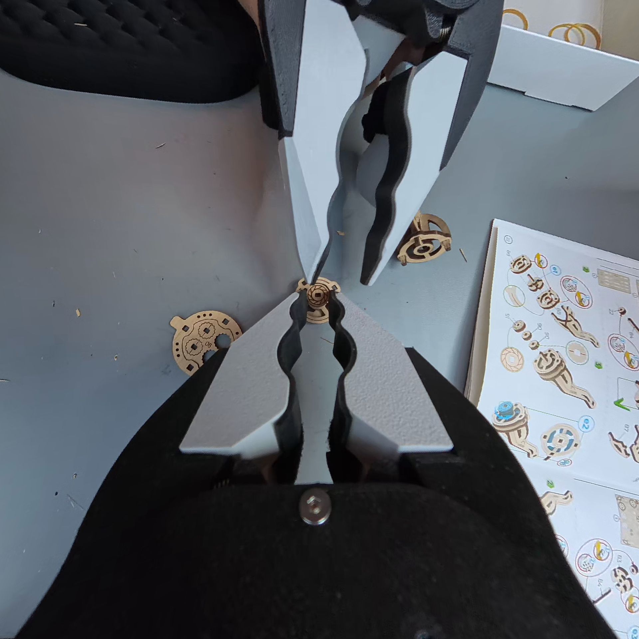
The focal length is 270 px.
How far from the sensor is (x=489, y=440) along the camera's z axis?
0.215ft

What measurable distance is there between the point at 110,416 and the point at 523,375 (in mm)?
243

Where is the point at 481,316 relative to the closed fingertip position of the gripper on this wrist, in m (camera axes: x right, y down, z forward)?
(0.108, 0.011, 0.023)

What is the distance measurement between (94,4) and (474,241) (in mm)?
282

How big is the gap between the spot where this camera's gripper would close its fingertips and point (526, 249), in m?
0.150

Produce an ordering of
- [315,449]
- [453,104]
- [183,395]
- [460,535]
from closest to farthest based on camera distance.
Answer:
[460,535] < [183,395] < [453,104] < [315,449]

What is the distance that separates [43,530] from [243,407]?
0.562 feet

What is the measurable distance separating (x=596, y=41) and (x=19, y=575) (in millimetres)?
521

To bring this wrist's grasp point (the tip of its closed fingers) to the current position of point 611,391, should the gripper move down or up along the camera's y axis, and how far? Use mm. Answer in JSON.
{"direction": "down", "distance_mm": 57}

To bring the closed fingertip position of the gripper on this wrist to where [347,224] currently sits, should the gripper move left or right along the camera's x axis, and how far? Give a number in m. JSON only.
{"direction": "right", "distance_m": 0.021}

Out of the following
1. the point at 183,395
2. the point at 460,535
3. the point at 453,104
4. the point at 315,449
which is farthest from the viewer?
the point at 315,449

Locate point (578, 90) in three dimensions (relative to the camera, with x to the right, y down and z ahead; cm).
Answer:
(18.6, -16.4, 19.2)

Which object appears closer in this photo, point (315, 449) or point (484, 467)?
point (484, 467)

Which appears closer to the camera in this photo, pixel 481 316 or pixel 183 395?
pixel 183 395

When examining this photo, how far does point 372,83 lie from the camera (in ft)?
0.453

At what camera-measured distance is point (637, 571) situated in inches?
6.27

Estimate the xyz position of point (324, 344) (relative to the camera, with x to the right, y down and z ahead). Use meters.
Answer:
(0.003, 0.016, 0.170)

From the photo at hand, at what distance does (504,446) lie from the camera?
64mm

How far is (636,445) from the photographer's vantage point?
0.524 feet

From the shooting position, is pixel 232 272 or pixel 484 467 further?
pixel 232 272

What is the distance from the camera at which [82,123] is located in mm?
173

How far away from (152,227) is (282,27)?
129 mm

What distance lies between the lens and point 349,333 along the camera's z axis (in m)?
0.102

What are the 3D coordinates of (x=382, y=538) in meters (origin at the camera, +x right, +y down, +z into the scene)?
(0.011, 0.038, 0.046)

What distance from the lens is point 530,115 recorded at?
201mm

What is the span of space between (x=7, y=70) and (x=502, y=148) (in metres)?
0.334

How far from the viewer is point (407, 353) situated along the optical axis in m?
0.093
